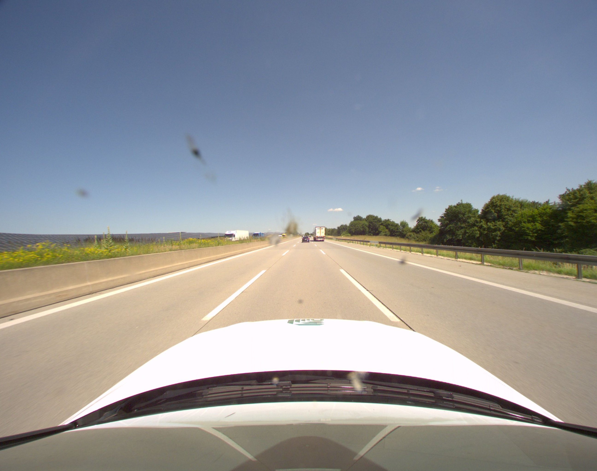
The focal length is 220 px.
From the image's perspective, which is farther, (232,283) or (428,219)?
(428,219)

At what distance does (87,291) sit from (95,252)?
1.50m

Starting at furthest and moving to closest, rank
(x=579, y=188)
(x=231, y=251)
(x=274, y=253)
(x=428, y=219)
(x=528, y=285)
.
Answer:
(x=428, y=219) > (x=579, y=188) > (x=274, y=253) > (x=231, y=251) > (x=528, y=285)

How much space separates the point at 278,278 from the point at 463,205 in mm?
60225

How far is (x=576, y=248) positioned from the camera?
923 inches

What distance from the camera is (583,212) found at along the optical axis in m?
24.9

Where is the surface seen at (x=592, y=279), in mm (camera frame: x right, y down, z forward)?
(9401, 1463, 7259)

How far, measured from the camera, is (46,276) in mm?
5359

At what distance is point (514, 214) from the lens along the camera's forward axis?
43241 mm

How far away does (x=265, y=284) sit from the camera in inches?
286

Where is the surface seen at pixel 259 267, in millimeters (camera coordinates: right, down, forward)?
(-2141, 1653, 11194)

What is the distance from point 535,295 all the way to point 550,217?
157 ft

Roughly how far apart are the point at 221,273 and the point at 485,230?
53.9 metres

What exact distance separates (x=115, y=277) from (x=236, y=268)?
474 cm

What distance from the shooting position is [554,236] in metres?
35.5

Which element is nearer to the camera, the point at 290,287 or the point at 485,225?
the point at 290,287

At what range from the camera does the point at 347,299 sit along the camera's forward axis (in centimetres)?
533

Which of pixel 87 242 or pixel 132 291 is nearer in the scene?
pixel 132 291

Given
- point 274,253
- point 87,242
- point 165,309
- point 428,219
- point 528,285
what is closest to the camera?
point 165,309

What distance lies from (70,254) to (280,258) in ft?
34.5

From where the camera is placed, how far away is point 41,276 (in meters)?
5.27

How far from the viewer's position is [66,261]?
616 cm

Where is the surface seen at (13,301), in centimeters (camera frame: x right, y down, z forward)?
(-606, 140, 469)
